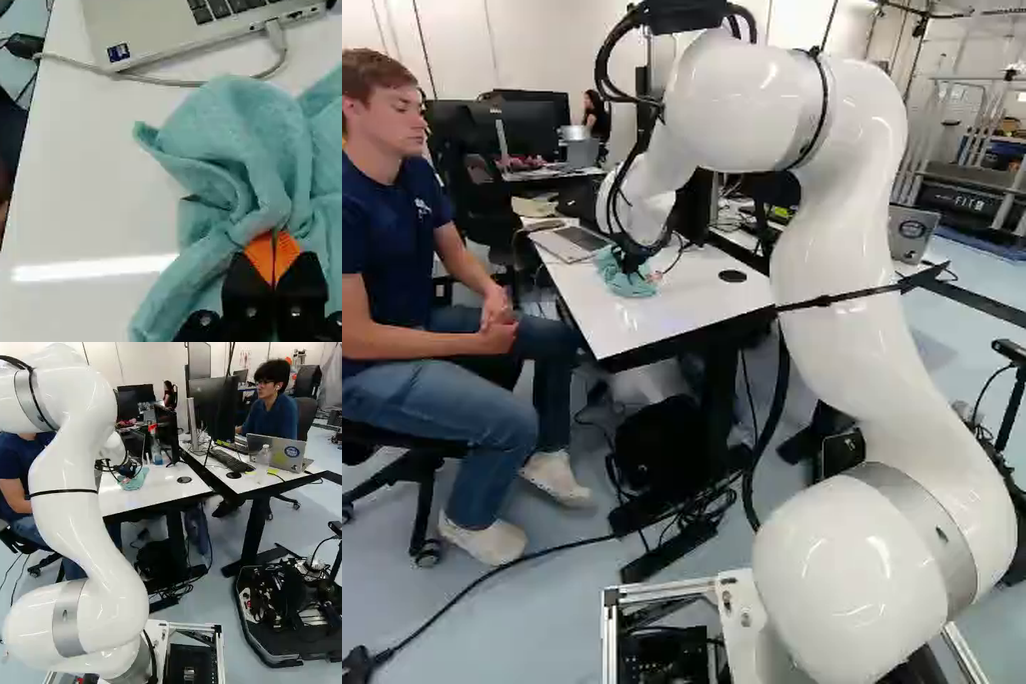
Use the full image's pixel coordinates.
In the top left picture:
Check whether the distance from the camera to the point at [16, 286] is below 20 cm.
No.

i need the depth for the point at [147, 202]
24.5 cm.

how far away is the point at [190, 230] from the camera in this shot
20.8 cm.

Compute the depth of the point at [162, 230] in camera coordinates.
23.2 cm.

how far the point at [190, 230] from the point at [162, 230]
3.0 cm.

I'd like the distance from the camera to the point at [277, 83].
25.9 cm.

